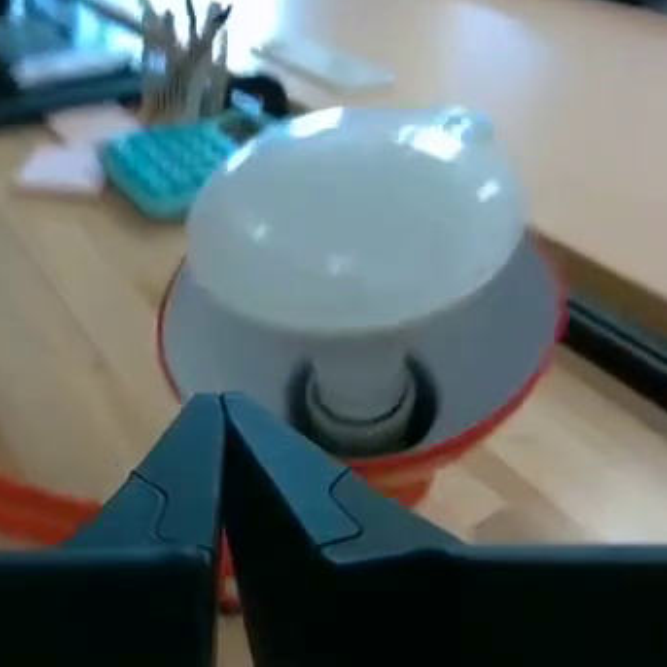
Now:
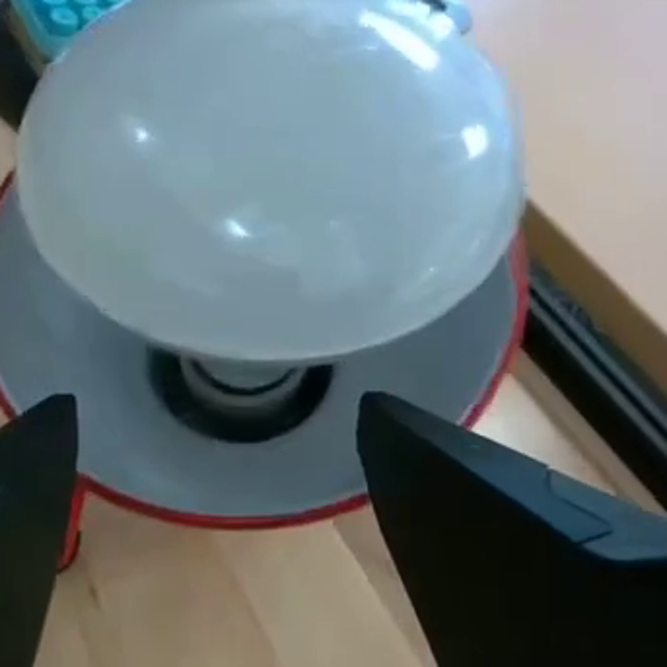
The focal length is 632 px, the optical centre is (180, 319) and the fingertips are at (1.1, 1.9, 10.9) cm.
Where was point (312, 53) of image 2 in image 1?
[370, 161]
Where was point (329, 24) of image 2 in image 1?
[379, 144]
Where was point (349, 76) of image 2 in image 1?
[394, 170]
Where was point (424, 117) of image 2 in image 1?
[448, 184]
